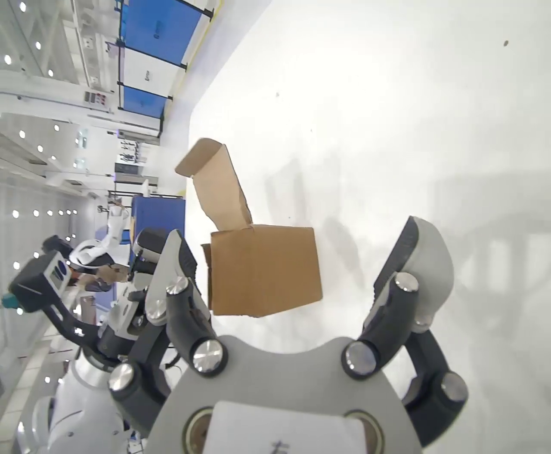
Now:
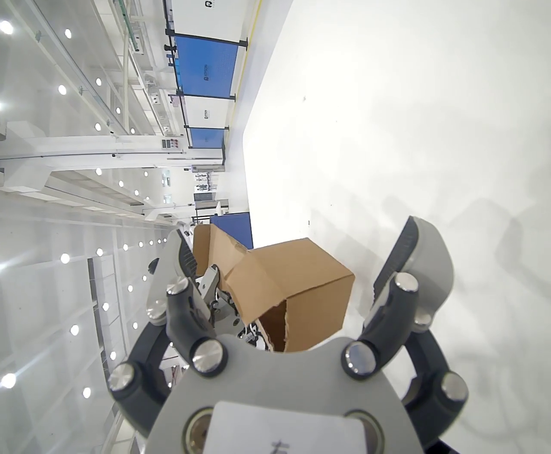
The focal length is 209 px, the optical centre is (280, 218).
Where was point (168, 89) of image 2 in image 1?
[107, 35]
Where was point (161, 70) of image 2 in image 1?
[104, 13]
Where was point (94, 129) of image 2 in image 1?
[3, 61]
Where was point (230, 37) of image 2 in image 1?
[194, 2]
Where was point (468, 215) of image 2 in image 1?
hidden
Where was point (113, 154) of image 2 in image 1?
[19, 97]
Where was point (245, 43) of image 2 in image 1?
[210, 13]
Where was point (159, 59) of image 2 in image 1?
[105, 1]
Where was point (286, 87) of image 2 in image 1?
[257, 74]
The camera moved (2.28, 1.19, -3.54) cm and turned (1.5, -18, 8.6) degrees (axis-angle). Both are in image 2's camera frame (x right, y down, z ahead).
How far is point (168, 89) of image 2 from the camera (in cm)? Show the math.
In image 1: (107, 35)
Lens distortion: too large to triangulate
Depth by eye ≈ 489.8 cm
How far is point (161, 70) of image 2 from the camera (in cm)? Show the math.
In image 1: (104, 13)
Lens distortion: too large to triangulate
Depth by eye ≈ 452.8 cm
